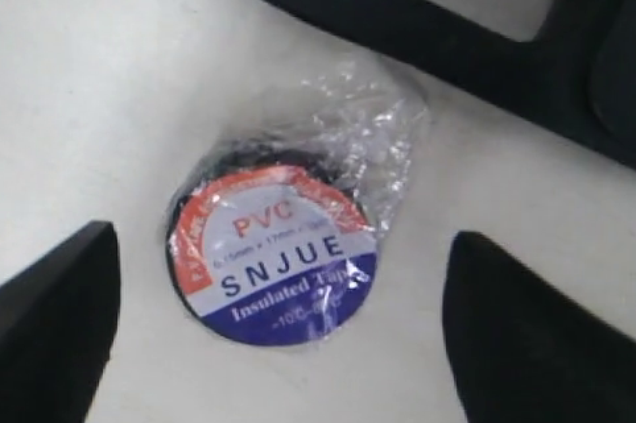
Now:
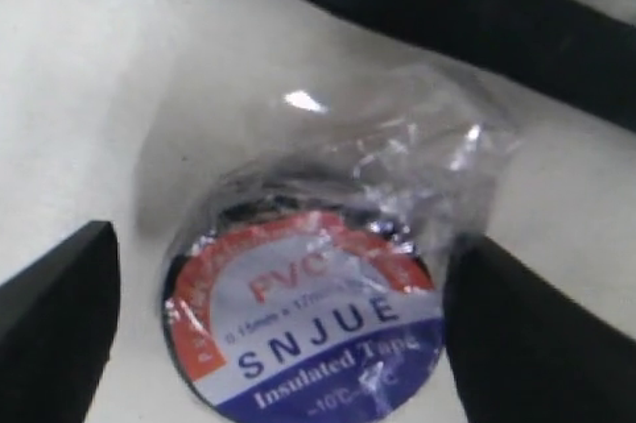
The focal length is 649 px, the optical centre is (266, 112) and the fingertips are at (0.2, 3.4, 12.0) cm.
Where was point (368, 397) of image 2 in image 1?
[318, 315]
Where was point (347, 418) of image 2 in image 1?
[301, 332]
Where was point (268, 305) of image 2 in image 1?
[247, 239]
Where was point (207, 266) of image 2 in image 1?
[204, 205]
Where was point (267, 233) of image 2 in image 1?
[250, 181]
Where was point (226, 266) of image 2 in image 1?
[218, 206]
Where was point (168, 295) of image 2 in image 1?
[172, 228]
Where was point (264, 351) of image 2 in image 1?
[242, 275]
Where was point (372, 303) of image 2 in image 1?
[324, 241]
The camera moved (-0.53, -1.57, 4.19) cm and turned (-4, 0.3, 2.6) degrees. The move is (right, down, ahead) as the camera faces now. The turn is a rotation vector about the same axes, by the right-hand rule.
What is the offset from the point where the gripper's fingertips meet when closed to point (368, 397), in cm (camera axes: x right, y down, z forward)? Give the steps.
In image 1: (318, 315)
Lens distortion: small
Corrected for the turn = (318, 315) rotated by (4, -0.3, -2.6) degrees = (322, 264)
Parallax in y = 264 − 397 = -133 px
Pixels from centre = 264 − 112 = 152 px
Depth = (focal length × move down − pixels from centre × move ahead) ÷ parallax = (649 × (-1.57) − 152 × 4.19) ÷ (-133) = (-1018.93 − 636.88) ÷ (-133) = -1655.81 ÷ (-133) = 12.4 cm
Right of the camera = (x − centre x) × depth ÷ focal length = (368 − 266) × 12.4 ÷ 649 = 1.9 cm
Down from the camera = (y − centre y) × depth ÷ focal length = (397 − 112) × 12.4 ÷ 649 = 5.4 cm
From the fingertips = (right, down, depth) − fingertips = (1.9, 5.4, 12.4) − (0.2, 3.4, 12.0) = (1.7, 2.0, 0.4) cm
Between the fingers? no
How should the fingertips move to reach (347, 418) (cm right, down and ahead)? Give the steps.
In image 1: (301, 332)
Lens distortion: small
Corrected for the turn = (301, 332) rotated by (4, -0.3, -2.6) degrees = (306, 281)
Parallax in y = 281 − 418 = -137 px
Pixels from centre = 281 − 112 = 169 px
Depth = (focal length × move down − pixels from centre × move ahead) ÷ parallax = (649 × (-1.57) − 169 × 4.19) ÷ (-137) = (-1018.93 − 708.11) ÷ (-137) = -1727.04 ÷ (-137) = 12.6 cm
Right of the camera = (x − centre x) × depth ÷ focal length = (347 − 266) × 12.6 ÷ 649 = 1.6 cm
Down from the camera = (y − centre y) × depth ÷ focal length = (418 − 112) × 12.6 ÷ 649 = 5.9 cm
From the fingertips = (right, down, depth) − fingertips = (1.6, 5.9, 12.6) − (0.2, 3.4, 12.0) = (1.4, 2.5, 0.6) cm
Between the fingers? no
